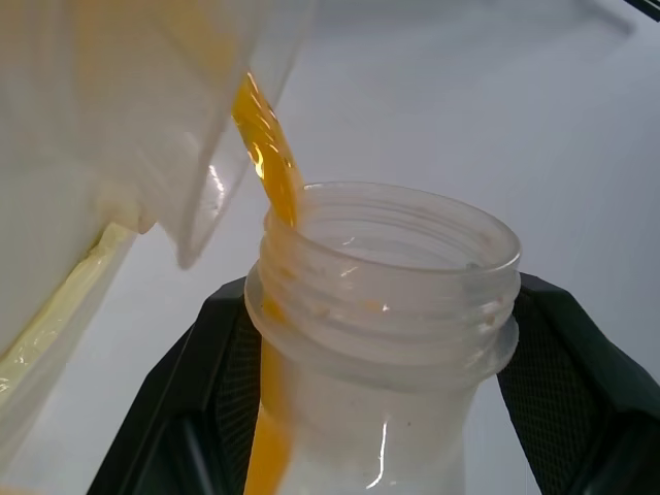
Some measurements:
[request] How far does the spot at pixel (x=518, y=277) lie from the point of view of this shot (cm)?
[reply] 8.0
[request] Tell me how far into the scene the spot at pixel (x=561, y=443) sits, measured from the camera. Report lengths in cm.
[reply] 6.7
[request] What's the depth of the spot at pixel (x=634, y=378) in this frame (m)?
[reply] 0.060
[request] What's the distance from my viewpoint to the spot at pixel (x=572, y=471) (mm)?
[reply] 65
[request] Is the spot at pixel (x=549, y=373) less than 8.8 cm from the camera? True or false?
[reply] true
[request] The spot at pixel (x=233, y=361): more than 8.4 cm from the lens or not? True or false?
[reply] false
